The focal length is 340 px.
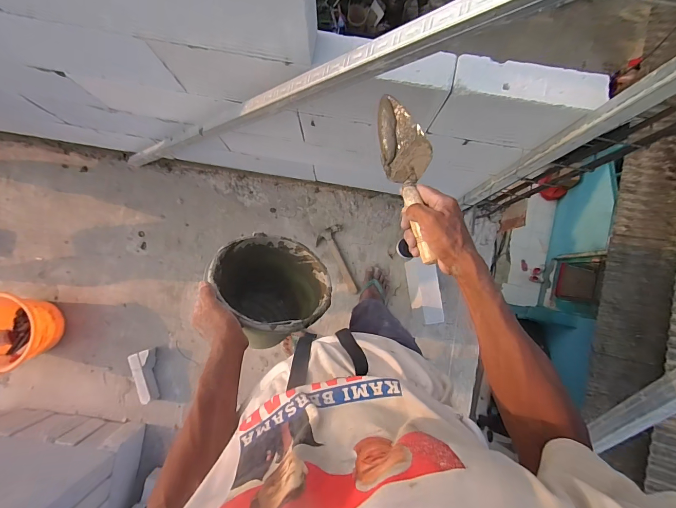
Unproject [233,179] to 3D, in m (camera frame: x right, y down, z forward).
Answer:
(-0.446, -0.318, 1.457)

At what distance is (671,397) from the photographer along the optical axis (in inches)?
20.71

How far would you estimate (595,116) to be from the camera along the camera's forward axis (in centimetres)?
63.3

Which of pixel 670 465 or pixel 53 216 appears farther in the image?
pixel 670 465

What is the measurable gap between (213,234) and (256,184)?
0.278 metres

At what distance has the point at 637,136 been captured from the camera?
743mm

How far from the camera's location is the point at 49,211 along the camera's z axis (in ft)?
4.528

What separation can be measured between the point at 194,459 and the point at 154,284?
114.2 centimetres

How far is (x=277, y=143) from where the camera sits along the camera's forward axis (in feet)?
3.824

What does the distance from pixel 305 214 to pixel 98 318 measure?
97.3 cm

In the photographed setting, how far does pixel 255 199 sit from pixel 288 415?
119.1 centimetres

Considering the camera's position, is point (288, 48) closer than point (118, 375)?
Yes

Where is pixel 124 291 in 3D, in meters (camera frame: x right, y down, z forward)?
(-0.868, 0.151, 1.379)

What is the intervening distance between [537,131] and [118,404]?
68.33 inches

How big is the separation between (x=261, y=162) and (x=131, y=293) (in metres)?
0.753

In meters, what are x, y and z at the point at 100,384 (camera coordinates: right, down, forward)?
(-0.967, 0.530, 1.383)

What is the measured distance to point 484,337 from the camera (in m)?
0.439

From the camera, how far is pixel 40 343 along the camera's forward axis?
1254 mm

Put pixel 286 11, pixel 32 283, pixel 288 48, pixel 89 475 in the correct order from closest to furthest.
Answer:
pixel 286 11 → pixel 288 48 → pixel 89 475 → pixel 32 283

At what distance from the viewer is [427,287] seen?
1.228 meters

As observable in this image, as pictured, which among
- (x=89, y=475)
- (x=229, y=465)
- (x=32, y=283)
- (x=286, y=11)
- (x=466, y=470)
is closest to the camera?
(x=466, y=470)

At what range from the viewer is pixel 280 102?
676 millimetres

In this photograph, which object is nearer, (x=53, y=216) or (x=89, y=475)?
(x=89, y=475)
